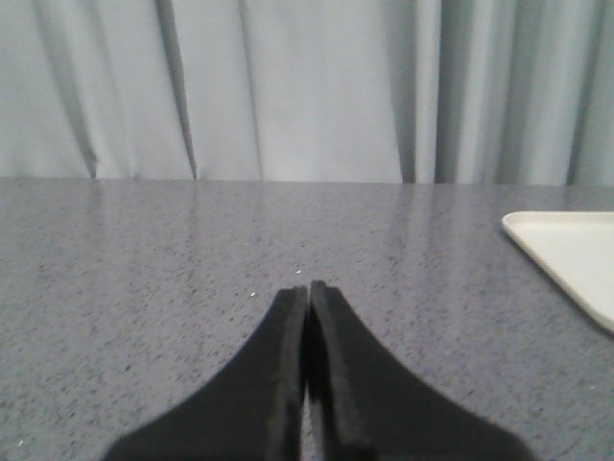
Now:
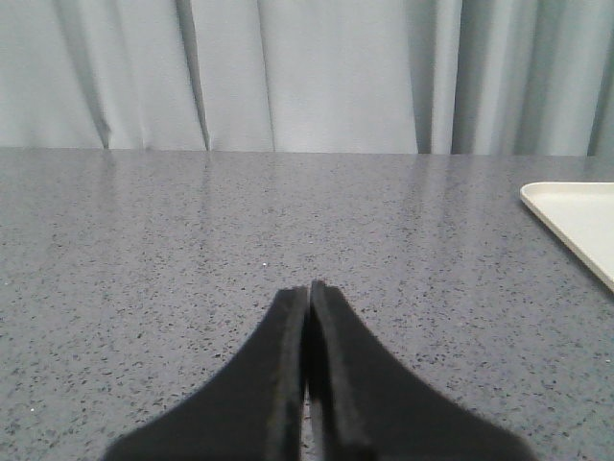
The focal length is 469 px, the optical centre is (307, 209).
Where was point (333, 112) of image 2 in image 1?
[319, 143]
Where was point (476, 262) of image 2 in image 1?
[461, 291]
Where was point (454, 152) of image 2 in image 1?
[437, 181]
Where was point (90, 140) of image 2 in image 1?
[78, 170]
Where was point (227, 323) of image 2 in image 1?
[216, 354]
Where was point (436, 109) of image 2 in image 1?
[419, 141]
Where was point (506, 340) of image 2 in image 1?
[492, 368]
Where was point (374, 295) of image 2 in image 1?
hidden
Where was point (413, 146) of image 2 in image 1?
[397, 175]
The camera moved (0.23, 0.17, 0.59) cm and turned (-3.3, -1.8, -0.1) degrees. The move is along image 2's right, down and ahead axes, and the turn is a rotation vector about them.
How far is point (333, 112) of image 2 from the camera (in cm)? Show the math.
Match in image 1: (319, 143)
Lens distortion: small
Corrected for the turn = (319, 143) rotated by (3.3, 1.8, 0.1) degrees = (334, 115)
Shift in y = 115 - 112 = 3 px, too small to triangulate
Depth by eye ≈ 59.1 cm
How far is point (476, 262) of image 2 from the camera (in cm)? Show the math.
Match in image 1: (461, 291)
Lens distortion: small
Corrected for the turn = (461, 291) rotated by (3.3, 1.8, 0.1) degrees = (476, 264)
Shift in y = 264 - 262 = 2 px, too small to triangulate
Depth by eye ≈ 32.7 cm
